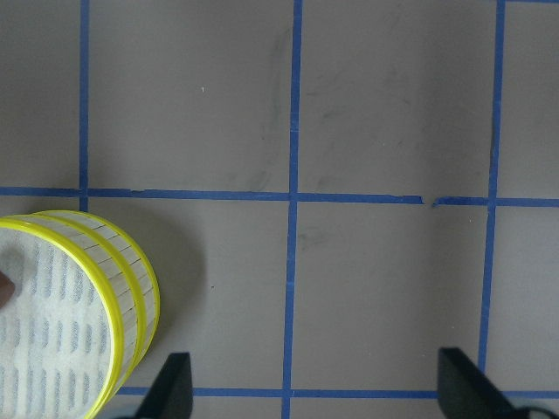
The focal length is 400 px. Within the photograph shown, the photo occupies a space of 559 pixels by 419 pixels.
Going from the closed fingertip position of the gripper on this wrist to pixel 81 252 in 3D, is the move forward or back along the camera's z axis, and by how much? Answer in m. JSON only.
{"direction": "forward", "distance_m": 0.201}

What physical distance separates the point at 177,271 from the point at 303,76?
0.888 feet

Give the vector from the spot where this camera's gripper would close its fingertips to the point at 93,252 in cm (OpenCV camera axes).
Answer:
(-18.9, -1.7, 21.7)

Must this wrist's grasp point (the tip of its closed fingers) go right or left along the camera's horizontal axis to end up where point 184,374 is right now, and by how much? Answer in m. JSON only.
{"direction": "left", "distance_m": 0.044}

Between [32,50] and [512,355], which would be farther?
[512,355]

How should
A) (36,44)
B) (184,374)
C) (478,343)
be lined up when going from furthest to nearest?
(478,343) > (36,44) > (184,374)

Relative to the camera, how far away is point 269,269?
47.9 cm

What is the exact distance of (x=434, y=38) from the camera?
0.466 metres

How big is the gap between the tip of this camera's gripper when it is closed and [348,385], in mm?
372

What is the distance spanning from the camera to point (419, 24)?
1.524 ft

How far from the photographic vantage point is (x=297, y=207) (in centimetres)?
47.5

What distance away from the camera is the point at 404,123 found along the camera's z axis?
472mm

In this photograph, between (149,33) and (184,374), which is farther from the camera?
(149,33)

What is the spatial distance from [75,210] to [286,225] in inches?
9.73

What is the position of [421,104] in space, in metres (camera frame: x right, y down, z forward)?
(0.159, -0.120, 0.471)

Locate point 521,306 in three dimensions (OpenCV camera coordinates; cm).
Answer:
(28.7, 12.2, 48.9)

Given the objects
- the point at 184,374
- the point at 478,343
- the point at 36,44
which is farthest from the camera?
the point at 478,343

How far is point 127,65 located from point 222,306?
0.984ft

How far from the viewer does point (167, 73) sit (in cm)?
46.2

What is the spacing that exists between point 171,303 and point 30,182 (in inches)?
8.48

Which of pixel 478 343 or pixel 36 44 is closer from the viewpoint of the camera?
pixel 36 44

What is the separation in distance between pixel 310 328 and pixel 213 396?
14.4 centimetres

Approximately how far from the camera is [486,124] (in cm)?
47.4

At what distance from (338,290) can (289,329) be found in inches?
2.97

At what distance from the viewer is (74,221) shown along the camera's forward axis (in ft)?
1.362

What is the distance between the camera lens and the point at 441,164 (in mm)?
476

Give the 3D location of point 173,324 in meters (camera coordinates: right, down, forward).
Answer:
(-0.133, 0.140, 0.481)
